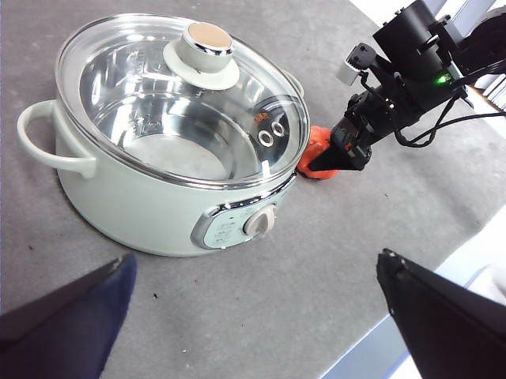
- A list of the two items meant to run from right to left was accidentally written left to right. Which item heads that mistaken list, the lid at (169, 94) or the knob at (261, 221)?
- The lid.
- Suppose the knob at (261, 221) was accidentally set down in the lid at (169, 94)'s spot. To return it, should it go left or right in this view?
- Right.
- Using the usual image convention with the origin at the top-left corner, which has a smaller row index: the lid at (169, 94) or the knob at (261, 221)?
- The lid.
